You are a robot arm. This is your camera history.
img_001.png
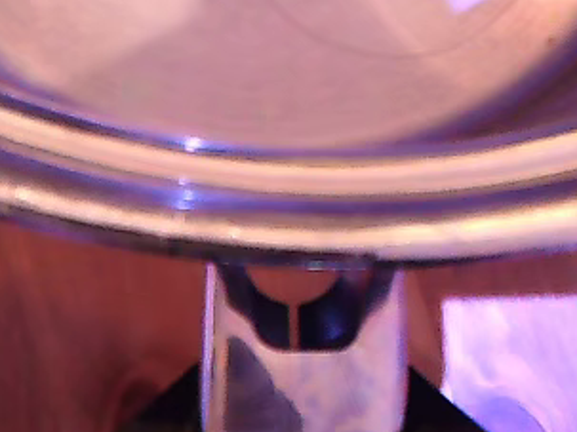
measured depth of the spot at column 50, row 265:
20.2 centimeters.
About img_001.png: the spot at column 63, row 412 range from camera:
20.3 centimeters.
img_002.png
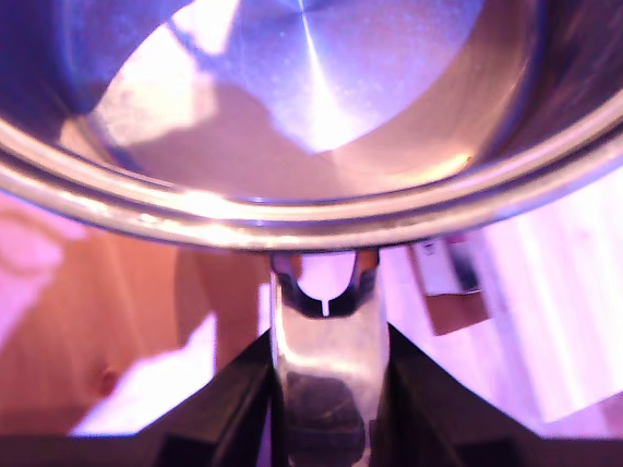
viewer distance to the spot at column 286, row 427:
8.8 centimeters.
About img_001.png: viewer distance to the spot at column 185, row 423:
10.8 centimeters.
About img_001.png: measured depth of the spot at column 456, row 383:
21.5 centimeters.
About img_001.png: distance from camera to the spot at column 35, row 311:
20.2 centimeters.
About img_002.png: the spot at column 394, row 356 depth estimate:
10.8 centimeters.
